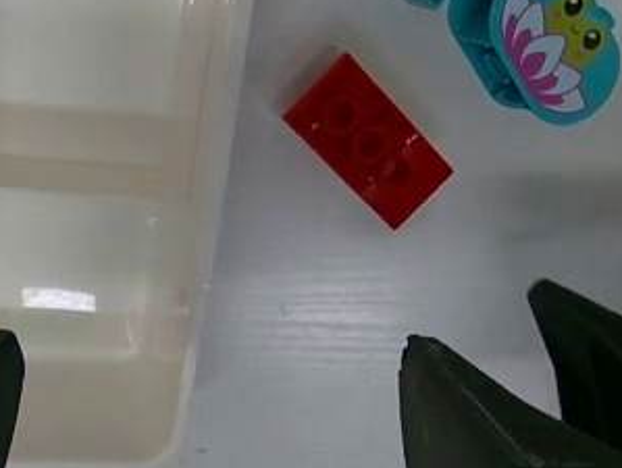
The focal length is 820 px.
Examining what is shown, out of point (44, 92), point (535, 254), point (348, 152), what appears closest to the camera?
point (44, 92)

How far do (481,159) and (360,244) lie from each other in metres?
0.06

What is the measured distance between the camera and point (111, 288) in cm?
30.8

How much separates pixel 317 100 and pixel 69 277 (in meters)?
0.11

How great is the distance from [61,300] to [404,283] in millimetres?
141

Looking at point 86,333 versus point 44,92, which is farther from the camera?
point 86,333

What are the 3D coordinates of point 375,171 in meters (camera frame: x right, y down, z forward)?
(0.023, -0.023, 0.303)

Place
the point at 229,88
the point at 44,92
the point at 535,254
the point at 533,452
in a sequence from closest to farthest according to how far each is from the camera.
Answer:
the point at 533,452, the point at 229,88, the point at 44,92, the point at 535,254

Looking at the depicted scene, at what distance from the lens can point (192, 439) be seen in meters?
0.34

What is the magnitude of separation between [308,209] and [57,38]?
0.11 m

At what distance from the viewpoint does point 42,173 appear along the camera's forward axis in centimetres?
27.4

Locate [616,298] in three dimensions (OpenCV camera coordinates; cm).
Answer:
(13.8, 3.0, 38.5)

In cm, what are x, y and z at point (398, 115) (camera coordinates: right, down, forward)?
(3.1, -4.2, 29.8)

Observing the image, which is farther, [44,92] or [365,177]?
[365,177]

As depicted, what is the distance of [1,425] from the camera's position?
133 millimetres

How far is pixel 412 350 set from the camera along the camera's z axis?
0.445ft

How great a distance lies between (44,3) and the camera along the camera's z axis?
0.26 metres

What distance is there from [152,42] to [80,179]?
2.10 inches

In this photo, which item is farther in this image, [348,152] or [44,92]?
[348,152]

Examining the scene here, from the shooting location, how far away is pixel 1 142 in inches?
10.81

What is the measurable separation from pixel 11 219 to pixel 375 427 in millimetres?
185

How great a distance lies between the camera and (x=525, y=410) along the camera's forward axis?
10.6 centimetres

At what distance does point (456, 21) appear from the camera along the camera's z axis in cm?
30.9
